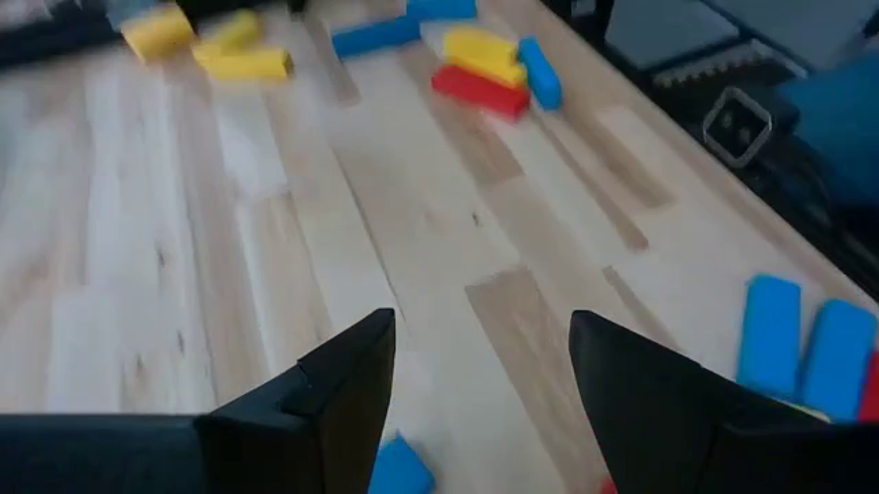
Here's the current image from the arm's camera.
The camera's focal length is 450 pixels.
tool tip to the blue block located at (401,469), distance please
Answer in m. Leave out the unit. 0.135
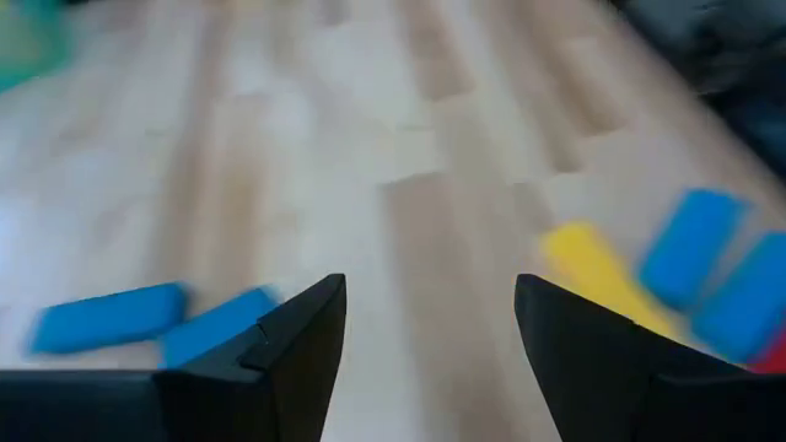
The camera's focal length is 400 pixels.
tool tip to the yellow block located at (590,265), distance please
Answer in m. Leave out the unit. 0.134
